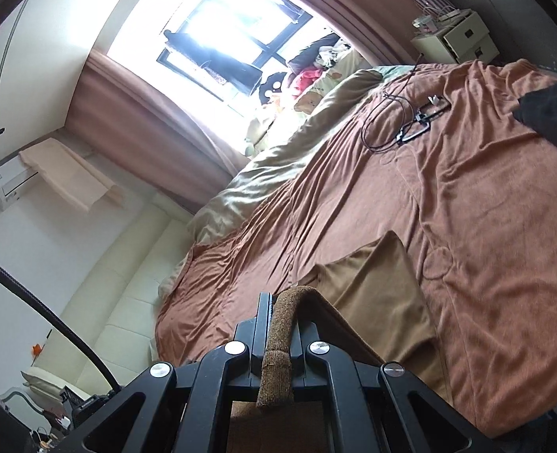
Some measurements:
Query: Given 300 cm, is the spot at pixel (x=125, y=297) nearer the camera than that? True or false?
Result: true
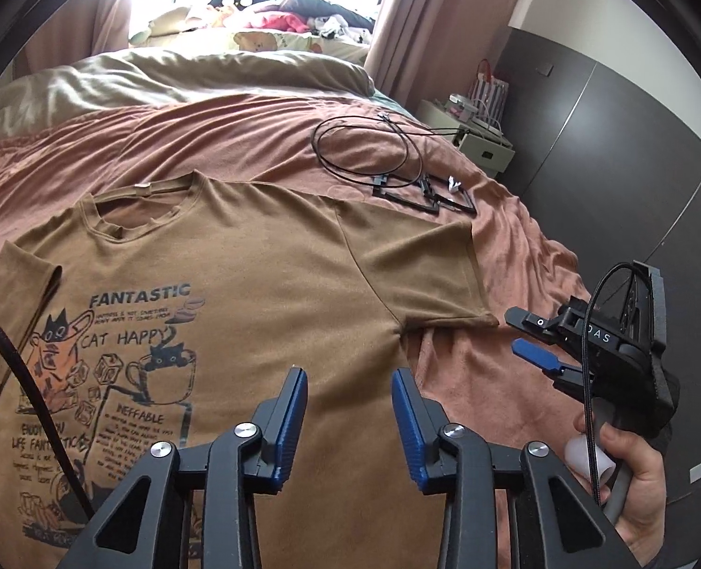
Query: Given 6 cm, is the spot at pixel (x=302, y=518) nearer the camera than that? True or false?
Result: false
